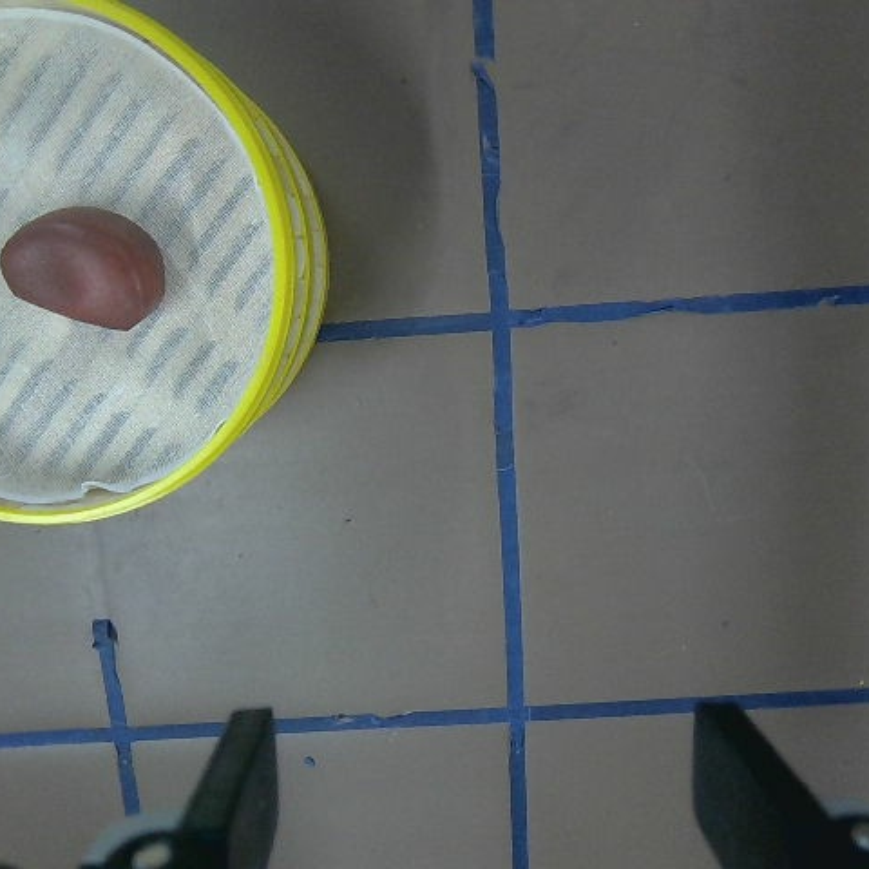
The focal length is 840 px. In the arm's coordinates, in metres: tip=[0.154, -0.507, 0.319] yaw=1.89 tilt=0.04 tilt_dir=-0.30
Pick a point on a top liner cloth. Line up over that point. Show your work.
Top liner cloth: at (9, 116)
Where the gripper would land: (454, 454)
Offset right in the image ≈ -0.186 m
Offset up in the image ≈ 0.167 m
Image right, in the arm's axes = (cos(yaw), sin(yaw)) = (cos(1.89), sin(1.89)) = (-0.314, 0.949)
Image up, in the arm's axes = (-sin(yaw), cos(yaw)) = (-0.949, -0.314)
Move = offset right × image right + offset up × image up = -0.186 × (-0.314, 0.949) + 0.167 × (-0.949, -0.314) = (-0.100, -0.229) m
Goal = tip + move = (0.154, -0.507) + (-0.100, -0.229) = (0.054, -0.736) m
Length of the move = √((-0.100)² + (-0.229)²) = 0.250 m
Lined up before the move (within 0.02 m)? 0.250 ≥ 0.02, so no
